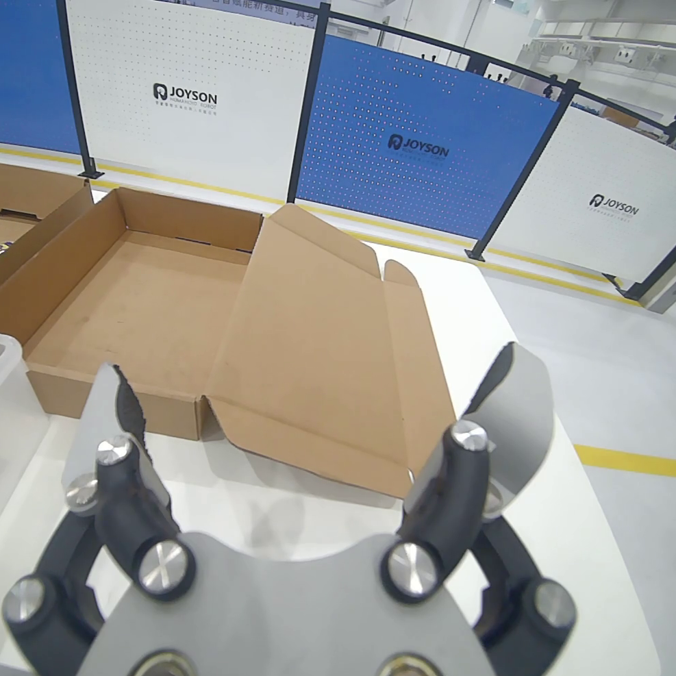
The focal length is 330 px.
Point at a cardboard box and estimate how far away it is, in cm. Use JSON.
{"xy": [311, 355], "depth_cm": 33.6}
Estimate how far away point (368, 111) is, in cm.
191.1
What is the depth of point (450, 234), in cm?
243.0
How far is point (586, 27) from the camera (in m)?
2.06
